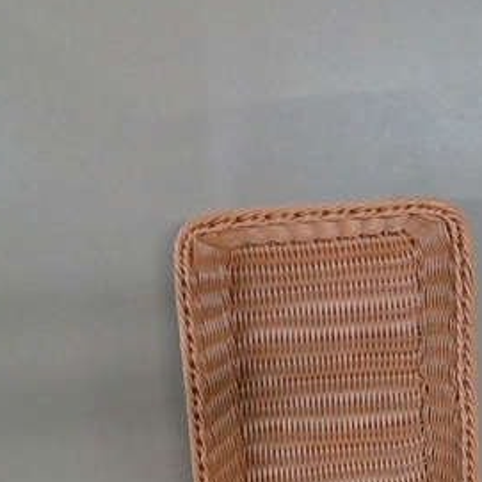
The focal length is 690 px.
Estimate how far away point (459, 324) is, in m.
0.561
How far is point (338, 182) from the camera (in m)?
0.610
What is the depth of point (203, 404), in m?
0.580
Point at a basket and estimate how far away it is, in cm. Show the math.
Pixel: (328, 313)
Endpoints: (189, 407), (473, 390)
Apparent size = sqrt((473 - 189)^2 + (407 - 390)^2) = 285 px
Physical size: about 23.7 cm
Depth = focal length * physical size / apparent size = 690 * 23.7 / 285 = 57.4 cm
